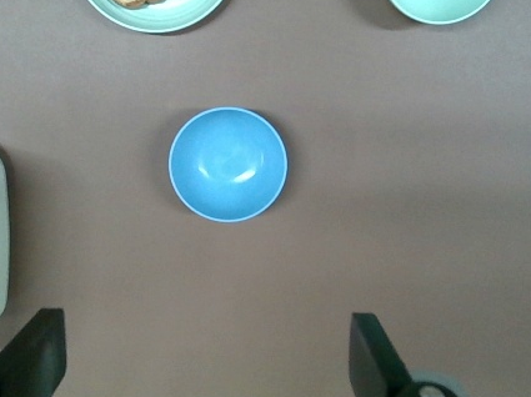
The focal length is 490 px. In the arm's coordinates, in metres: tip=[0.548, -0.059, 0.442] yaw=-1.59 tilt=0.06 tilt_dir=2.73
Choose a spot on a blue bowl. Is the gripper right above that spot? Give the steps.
Blue bowl: at (228, 157)
Where the gripper would land: (238, 156)
Gap right in the picture ≈ -0.014 m
Gap up in the picture ≈ -0.002 m
Picture right, in the arm's axes = (cos(yaw), sin(yaw)) = (cos(-1.59), sin(-1.59)) = (-0.019, -1.000)
Picture up, in the arm's axes = (-sin(yaw), cos(yaw)) = (1.000, -0.019)
Move = gap right · picture right + gap up · picture up = -0.014 · (-0.019, -1.000) + (-0.002) · (1.000, -0.019) = (-0.002, 0.014) m
Target = tip + move = (0.548, -0.059) + (-0.002, 0.014) = (0.546, -0.045) m
Distance to move = √((-0.002)² + 0.014²) = 0.014 m
Lined up (within 0.02 m)? 0.014 < 0.02, so yes
